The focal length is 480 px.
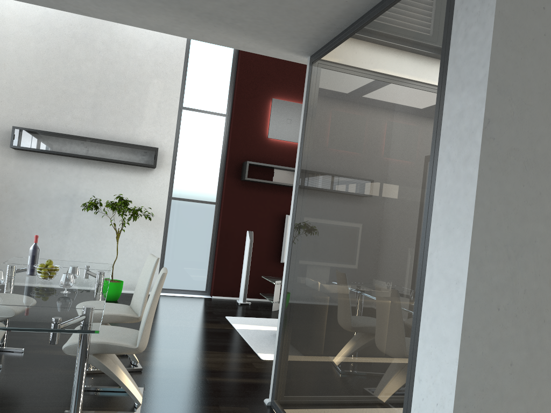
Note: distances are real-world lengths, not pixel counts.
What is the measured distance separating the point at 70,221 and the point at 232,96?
328 centimetres

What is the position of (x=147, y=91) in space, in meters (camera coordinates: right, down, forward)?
(-2.01, -1.80, 7.48)

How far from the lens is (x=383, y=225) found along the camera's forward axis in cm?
238

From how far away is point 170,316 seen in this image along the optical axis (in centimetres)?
618

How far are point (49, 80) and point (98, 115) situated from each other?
2.75 feet

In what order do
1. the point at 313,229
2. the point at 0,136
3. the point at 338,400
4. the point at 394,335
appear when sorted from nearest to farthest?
the point at 394,335, the point at 338,400, the point at 313,229, the point at 0,136

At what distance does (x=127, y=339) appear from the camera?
332cm

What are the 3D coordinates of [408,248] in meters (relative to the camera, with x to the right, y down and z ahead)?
(0.60, 0.19, 2.15)

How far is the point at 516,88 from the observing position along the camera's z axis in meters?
1.82

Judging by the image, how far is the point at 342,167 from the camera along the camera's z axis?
291cm

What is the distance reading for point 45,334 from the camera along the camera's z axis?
4796 millimetres

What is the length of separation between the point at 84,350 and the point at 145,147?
4.64 metres

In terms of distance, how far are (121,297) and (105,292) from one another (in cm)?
375

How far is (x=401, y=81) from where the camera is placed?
2.38m

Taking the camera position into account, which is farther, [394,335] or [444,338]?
[394,335]

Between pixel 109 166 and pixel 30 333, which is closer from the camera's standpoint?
pixel 30 333

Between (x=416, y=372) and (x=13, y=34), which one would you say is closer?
(x=416, y=372)

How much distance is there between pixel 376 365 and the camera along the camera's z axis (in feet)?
7.50

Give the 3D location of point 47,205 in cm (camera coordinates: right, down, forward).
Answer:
(-338, -2, 708)

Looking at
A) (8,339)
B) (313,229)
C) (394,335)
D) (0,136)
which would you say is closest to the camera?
(394,335)

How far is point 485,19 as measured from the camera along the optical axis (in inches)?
72.0

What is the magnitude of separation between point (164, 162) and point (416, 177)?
595 cm

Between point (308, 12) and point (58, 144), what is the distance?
5134 mm
